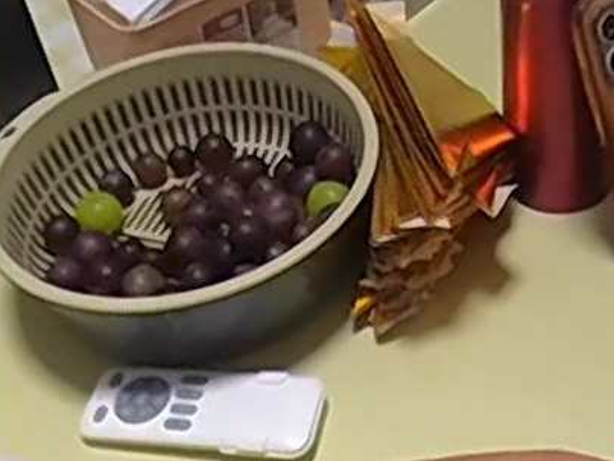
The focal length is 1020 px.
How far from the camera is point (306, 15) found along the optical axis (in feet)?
2.445

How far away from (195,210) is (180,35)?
131 mm

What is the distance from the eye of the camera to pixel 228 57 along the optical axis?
0.663 meters

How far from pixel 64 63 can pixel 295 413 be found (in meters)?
0.460

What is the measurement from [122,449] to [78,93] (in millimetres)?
242

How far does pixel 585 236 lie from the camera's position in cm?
59.3

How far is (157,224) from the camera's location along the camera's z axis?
0.665m

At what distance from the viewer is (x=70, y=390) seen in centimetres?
58.4

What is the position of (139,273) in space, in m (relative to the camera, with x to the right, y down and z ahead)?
(-0.096, 0.024, 0.604)

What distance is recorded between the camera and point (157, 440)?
0.540 meters

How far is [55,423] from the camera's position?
0.569 meters

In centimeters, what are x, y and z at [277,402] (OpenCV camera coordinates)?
(-1.5, 8.9, 54.0)

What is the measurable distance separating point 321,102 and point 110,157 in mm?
145

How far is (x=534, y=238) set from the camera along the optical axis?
1.962ft

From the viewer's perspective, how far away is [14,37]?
2.311ft

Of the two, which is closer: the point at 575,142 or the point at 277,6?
the point at 575,142

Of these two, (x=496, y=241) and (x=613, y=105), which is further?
(x=496, y=241)

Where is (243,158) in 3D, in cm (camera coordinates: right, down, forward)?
(-4.1, -4.7, 67.3)

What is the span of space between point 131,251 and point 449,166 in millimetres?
216

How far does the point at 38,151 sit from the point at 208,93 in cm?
11.7

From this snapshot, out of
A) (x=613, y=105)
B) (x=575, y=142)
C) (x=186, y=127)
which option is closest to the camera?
(x=613, y=105)

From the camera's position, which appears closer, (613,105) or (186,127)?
(613,105)

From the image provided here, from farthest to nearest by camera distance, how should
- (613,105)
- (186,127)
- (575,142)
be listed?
(186,127), (575,142), (613,105)
